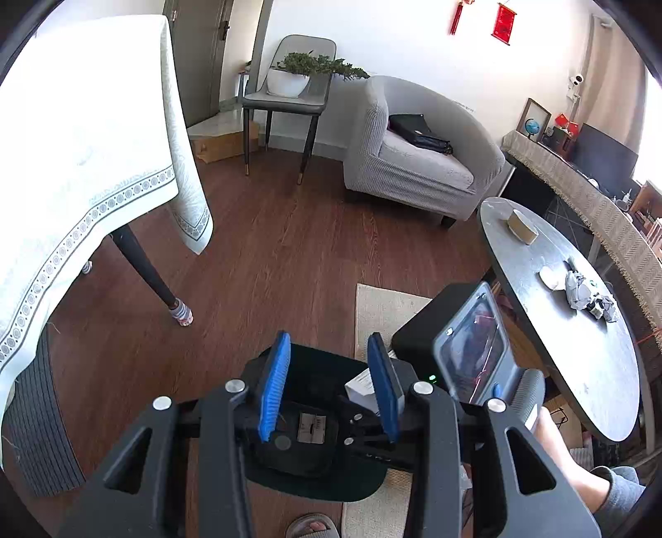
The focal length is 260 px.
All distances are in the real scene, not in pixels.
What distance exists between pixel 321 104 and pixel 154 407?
50.52 inches

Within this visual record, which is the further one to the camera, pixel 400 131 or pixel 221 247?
pixel 400 131

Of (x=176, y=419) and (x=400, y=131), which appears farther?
(x=400, y=131)

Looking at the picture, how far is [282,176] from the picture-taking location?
131.4 cm

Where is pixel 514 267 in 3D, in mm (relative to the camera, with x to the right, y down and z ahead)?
(205, -7, 227)

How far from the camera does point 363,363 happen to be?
0.38m

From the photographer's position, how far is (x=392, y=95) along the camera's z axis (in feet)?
3.70

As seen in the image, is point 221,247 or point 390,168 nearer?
point 221,247

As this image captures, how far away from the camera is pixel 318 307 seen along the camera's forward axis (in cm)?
78.5

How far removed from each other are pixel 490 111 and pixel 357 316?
1619 millimetres

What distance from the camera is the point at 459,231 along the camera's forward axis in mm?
1329

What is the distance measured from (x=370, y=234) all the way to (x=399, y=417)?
1.06 m

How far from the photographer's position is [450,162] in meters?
1.05

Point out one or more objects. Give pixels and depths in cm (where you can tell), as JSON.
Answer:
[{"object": "dark teal bin", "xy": [323, 491], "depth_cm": 29.4}, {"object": "cloth-draped table", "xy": [83, 166]}, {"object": "cream rug", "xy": [385, 306], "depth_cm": 83.6}, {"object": "white lid", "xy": [550, 275]}, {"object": "grey armchair", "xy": [414, 162], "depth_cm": 97.3}, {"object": "round grey table", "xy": [579, 364]}]

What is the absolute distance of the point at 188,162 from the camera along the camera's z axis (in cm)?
33.3

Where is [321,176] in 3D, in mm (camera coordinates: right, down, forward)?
(-45, -571, 1406)

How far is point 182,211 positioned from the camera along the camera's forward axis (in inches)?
15.01

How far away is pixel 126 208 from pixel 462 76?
70.55 inches
